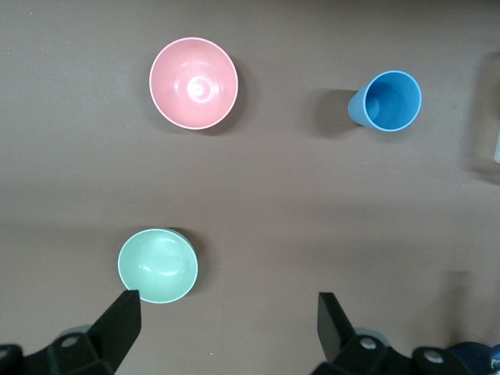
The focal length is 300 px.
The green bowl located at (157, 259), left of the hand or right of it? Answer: left
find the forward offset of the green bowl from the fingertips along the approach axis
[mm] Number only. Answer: 384
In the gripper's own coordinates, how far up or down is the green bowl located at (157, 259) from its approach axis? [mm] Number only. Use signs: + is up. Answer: -116
